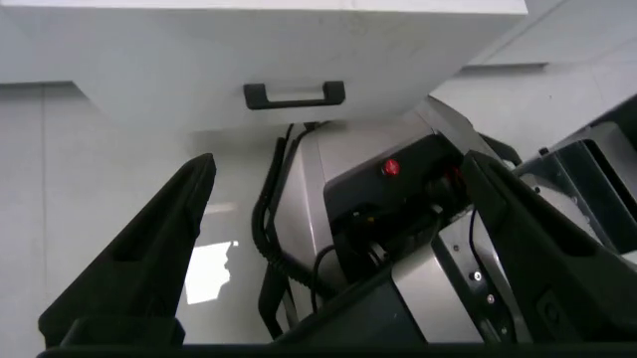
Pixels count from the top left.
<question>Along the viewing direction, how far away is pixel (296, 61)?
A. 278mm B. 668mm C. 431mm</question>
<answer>A. 278mm</answer>
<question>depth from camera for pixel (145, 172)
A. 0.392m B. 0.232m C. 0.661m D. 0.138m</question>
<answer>C. 0.661m</answer>
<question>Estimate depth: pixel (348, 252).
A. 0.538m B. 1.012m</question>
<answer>A. 0.538m</answer>
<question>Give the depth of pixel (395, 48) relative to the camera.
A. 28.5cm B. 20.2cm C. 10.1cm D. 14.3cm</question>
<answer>A. 28.5cm</answer>
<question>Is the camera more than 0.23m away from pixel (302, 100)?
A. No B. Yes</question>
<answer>B. Yes</answer>
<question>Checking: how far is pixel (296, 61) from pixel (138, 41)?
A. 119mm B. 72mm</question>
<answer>A. 119mm</answer>
